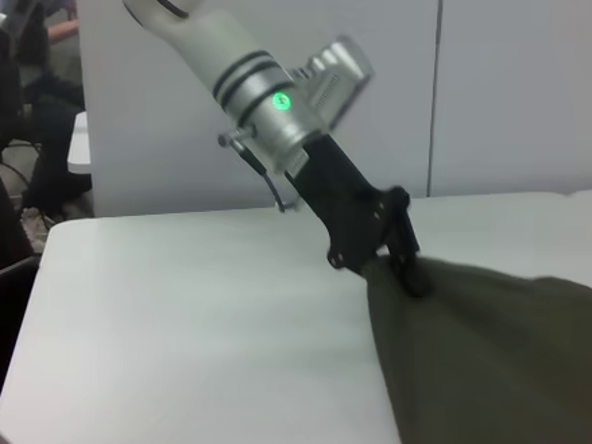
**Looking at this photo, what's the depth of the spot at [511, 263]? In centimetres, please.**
About 79.2 centimetres.

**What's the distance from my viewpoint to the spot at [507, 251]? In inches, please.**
About 32.4 inches.

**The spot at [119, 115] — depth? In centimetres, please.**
About 91.7 centimetres.

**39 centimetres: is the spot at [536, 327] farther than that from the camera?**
Yes.

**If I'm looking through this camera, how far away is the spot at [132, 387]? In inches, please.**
About 23.0 inches.

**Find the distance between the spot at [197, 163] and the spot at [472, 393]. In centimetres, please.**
About 48.6 centimetres.

